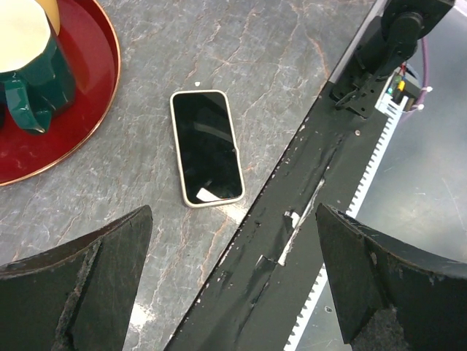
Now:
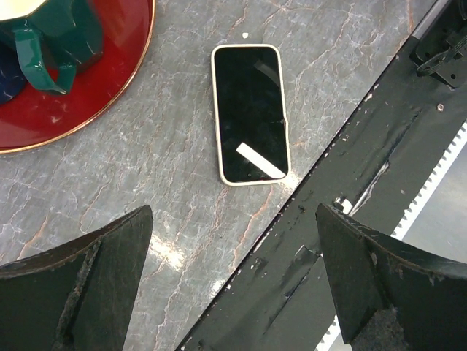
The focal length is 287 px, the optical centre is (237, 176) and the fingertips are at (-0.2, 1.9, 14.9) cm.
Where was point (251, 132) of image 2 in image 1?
[208, 160]
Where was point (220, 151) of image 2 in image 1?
[183, 177]
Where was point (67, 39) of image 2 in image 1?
[47, 88]
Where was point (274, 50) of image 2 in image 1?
[222, 94]
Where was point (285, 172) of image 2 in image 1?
[240, 192]
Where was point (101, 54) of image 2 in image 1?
[72, 102]
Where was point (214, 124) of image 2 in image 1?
[176, 156]
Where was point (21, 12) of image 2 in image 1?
[12, 67]
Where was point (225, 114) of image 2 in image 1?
[184, 146]
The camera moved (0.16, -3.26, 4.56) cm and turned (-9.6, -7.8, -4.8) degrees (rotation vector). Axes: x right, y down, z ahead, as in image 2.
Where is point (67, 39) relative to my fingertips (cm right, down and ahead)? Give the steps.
In image 1: (47, 88)
Lens distortion: small
With the camera's turn undone = (47, 88) rotated by (9.6, 7.8, 4.8) degrees = (98, 27)
Parallax in x = 98 - 67 = 31 px
Pixels from centre = 98 - 237 = -139 px
Depth = (focal length · move right - pixels from centre · move ahead) / parallax = (287 · 0.16 - (-139) · 4.56) / 31 = (45.92 - (-633.84)) / 31 = 679.76 / 31 = 21.9 cm
Right of the camera ≈ -13.2 cm
Down from the camera ≈ -10.6 cm
From the fingertips = (right, down, depth) - fingertips = (-13.2, -10.6, 21.9) - (-0.2, 1.9, 14.9) = (-13.0, -12.5, 7.0) cm
Would closing now pinch that exact spot? no
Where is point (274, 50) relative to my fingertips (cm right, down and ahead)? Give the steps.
In image 1: (222, 94)
Lens distortion: small, but the shift is too small to rely on once the turn is undone
Depth ≈ 31.0 cm
Right of the camera = (x - centre x) · depth / focal length = (274 - 237) · 31.0 / 287 = 4.0 cm
Down from the camera = (y - centre y) · depth / focal length = (50 - 176) · 31.0 / 287 = -13.6 cm
From the fingertips = (right, down, depth) - fingertips = (4.0, -13.6, 31.0) - (-0.2, 1.9, 14.9) = (4.2, -15.5, 16.1) cm
Would closing now pinch that exact spot? no
